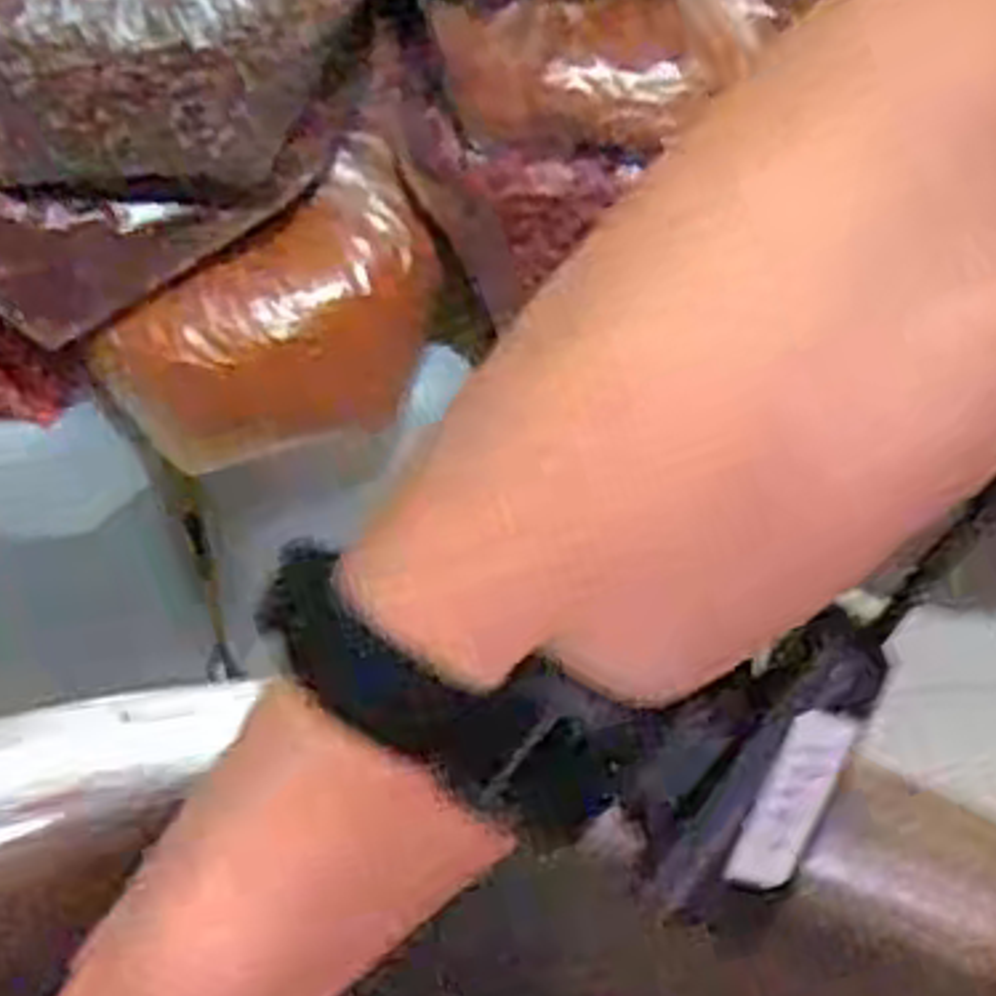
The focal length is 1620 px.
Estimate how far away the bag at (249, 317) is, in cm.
105.6
